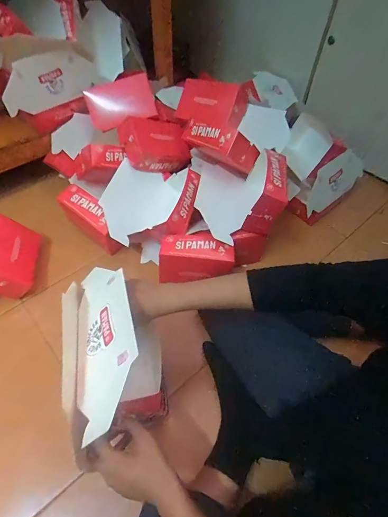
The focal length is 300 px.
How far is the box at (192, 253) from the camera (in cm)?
71.9
